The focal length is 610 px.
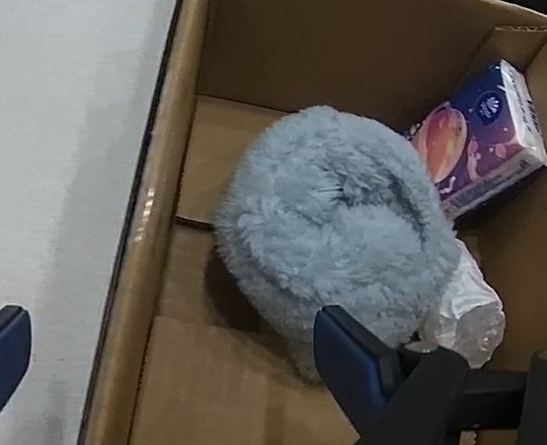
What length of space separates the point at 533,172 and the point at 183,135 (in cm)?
13.6

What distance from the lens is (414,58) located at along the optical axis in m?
0.250

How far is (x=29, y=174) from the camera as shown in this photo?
0.866ft

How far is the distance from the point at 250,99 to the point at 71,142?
0.282 ft

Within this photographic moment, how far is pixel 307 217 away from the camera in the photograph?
0.641ft

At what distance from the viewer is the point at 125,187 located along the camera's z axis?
270mm

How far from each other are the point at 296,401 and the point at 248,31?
147 millimetres

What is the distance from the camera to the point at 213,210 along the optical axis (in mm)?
253

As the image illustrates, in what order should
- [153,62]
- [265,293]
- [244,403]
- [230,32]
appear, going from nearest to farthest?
[265,293]
[244,403]
[230,32]
[153,62]

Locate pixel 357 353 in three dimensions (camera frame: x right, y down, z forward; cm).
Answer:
(1.7, 2.5, 11.7)

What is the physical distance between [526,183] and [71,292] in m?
0.190

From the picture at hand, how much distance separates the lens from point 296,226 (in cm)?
19.3

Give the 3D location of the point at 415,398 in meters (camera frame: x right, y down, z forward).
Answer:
(0.022, 0.027, 0.089)

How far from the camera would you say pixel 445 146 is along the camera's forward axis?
0.803 ft

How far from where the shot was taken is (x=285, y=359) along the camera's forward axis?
229 mm

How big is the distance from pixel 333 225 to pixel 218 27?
0.331 ft

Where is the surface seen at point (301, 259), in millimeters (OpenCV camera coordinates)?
(9, 11, 190)

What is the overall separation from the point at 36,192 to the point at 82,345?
74 mm

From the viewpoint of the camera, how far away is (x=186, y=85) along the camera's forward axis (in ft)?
0.611

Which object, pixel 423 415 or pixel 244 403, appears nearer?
pixel 423 415

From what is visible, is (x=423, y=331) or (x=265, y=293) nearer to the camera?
(x=265, y=293)

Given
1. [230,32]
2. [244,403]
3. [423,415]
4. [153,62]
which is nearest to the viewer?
[423,415]

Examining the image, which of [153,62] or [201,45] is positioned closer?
[201,45]
